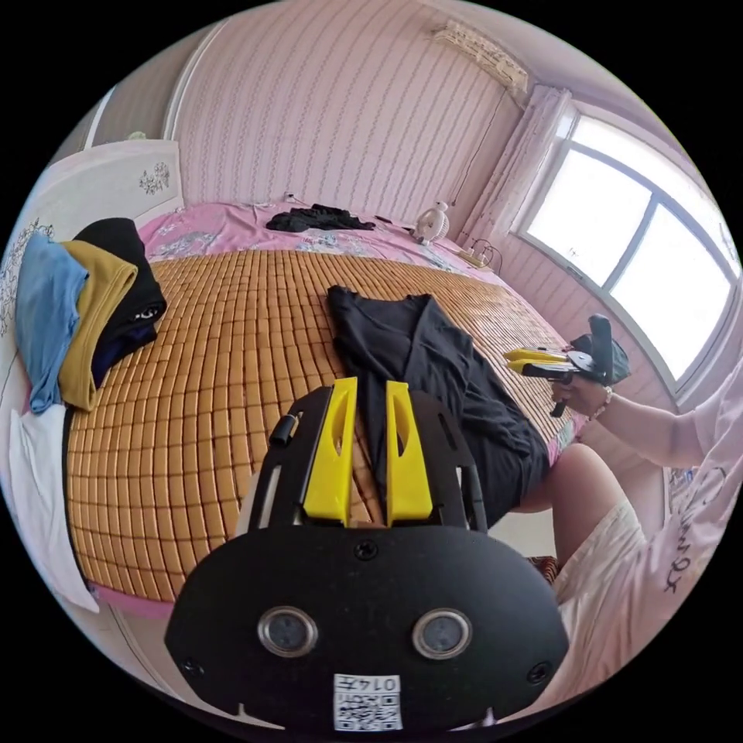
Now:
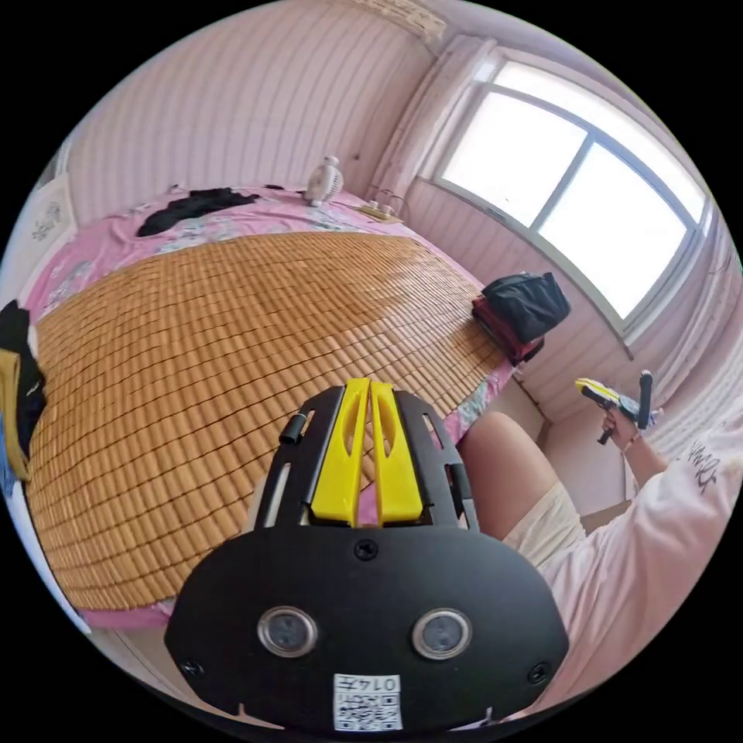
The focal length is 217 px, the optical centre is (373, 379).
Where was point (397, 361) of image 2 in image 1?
[516, 391]
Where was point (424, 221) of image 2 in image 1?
[509, 273]
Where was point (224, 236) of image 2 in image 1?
[360, 253]
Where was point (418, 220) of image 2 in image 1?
[504, 271]
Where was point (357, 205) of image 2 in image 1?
[455, 250]
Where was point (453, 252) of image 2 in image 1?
[533, 305]
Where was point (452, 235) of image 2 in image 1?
[533, 289]
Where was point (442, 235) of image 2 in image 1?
[524, 288]
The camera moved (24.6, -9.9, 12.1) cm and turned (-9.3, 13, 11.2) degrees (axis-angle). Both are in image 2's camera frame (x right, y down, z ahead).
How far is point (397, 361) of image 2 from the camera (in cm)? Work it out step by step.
Same point in image 1: (516, 391)
Lens distortion: too large to triangulate
Depth by eye ~ 59.7 cm
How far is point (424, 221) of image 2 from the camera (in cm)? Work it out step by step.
Same point in image 1: (509, 273)
Lens distortion: too large to triangulate
Depth by eye ~ 204.2 cm
